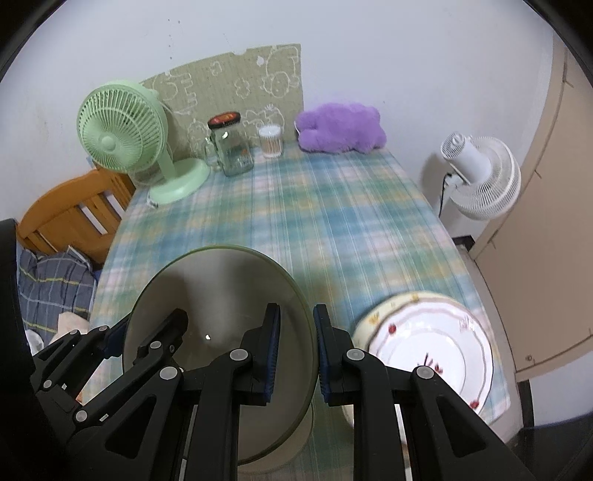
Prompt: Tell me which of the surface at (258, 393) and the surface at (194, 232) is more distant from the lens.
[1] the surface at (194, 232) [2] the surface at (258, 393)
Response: [1] the surface at (194, 232)

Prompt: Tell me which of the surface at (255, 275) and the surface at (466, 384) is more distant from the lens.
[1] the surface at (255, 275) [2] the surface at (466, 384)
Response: [2] the surface at (466, 384)

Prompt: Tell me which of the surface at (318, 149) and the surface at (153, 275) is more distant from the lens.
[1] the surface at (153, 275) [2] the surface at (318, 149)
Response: [2] the surface at (318, 149)

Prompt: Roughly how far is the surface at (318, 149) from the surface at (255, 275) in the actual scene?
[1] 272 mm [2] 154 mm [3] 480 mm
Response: [3] 480 mm

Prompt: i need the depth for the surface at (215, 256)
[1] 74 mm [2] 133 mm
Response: [2] 133 mm

